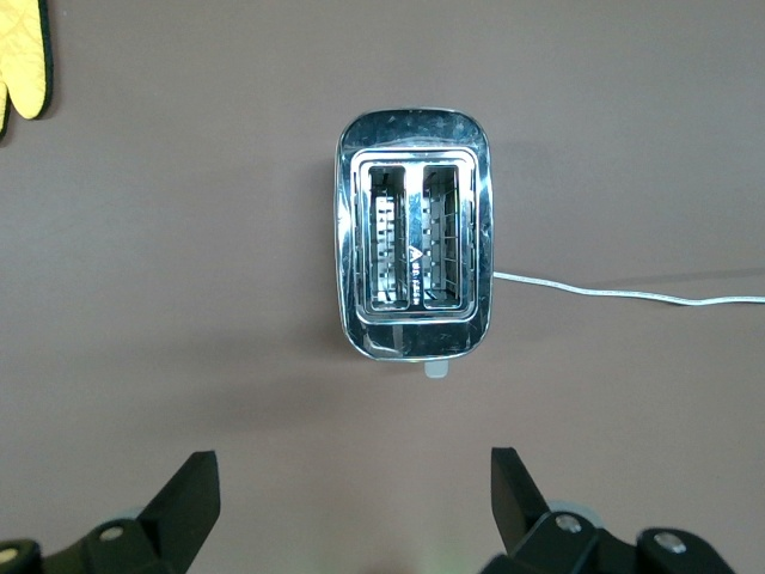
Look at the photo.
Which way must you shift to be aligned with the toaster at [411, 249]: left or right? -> right
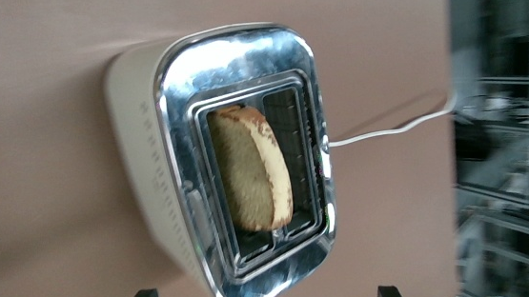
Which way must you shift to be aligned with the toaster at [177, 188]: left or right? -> left
